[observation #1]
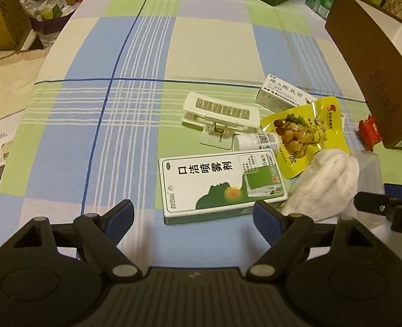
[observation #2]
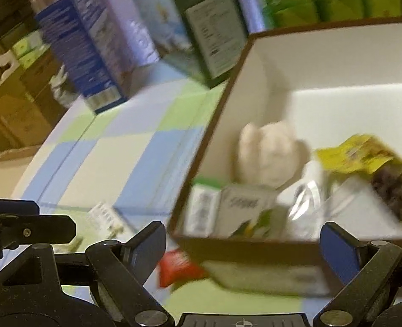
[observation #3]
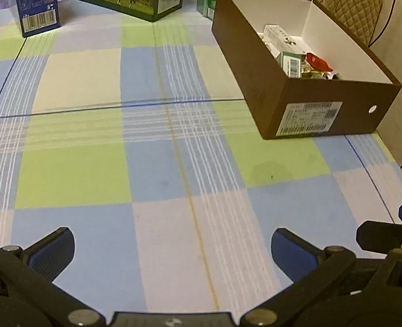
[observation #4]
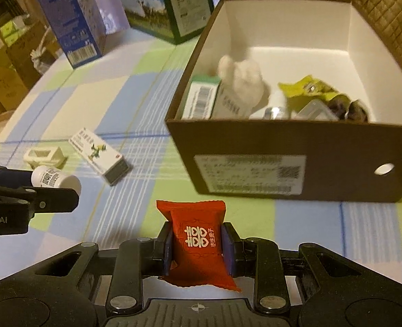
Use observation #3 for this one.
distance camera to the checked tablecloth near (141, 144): 0.41m
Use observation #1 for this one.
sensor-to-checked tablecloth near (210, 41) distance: 0.35m
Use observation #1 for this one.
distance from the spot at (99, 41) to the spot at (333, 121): 0.37m
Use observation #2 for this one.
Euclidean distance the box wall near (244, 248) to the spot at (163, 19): 0.50m
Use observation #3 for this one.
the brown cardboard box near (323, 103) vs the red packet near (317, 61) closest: the brown cardboard box
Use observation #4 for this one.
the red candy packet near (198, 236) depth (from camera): 0.13m
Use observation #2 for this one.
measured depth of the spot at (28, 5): 1.73m
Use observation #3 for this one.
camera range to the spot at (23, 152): 0.37m
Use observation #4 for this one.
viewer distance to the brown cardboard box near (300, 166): 0.22m
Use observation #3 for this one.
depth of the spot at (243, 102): 0.50m
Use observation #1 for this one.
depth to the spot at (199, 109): 0.25m
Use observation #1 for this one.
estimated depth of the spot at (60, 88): 0.27m
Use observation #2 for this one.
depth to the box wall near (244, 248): 0.22m
